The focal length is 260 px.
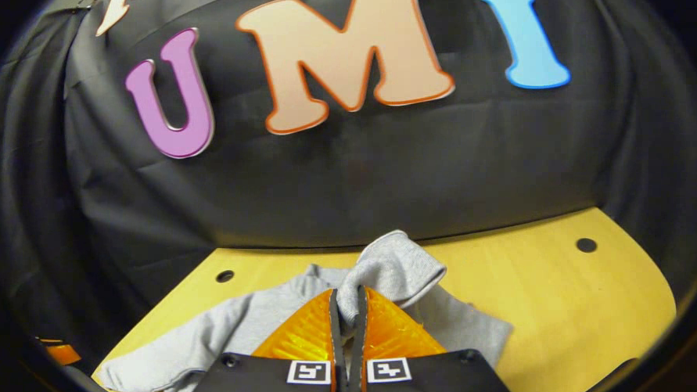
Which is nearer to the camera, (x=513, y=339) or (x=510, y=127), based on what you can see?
(x=513, y=339)

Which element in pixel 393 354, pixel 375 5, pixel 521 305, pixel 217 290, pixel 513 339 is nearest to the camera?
pixel 393 354

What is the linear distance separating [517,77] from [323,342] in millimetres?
538

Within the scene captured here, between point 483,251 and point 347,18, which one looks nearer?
point 347,18

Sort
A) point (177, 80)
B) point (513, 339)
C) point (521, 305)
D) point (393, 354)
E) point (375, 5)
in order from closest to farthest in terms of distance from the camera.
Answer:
point (393, 354), point (513, 339), point (521, 305), point (375, 5), point (177, 80)

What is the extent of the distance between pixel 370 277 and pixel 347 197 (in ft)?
1.135

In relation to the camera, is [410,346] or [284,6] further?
[284,6]

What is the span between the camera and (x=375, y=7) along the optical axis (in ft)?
1.079

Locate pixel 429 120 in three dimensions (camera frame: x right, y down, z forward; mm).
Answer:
(144, -152, 411)

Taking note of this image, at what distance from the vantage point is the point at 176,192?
21.07 inches

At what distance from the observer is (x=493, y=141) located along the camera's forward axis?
40.3 cm

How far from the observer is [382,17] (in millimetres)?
337

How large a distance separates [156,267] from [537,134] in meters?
1.088

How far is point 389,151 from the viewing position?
0.442 meters

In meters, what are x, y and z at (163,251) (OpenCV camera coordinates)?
(-0.561, 0.200, 0.596)

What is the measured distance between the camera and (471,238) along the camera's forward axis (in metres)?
0.487

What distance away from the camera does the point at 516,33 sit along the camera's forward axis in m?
0.315

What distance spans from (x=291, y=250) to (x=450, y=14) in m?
0.697

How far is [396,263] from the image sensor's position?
0.161 m

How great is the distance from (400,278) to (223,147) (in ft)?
1.529

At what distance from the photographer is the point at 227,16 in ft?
1.103

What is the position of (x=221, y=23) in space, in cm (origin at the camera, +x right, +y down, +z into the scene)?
(-26.0, -39.5, 34.3)

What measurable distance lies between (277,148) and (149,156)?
1.164 feet
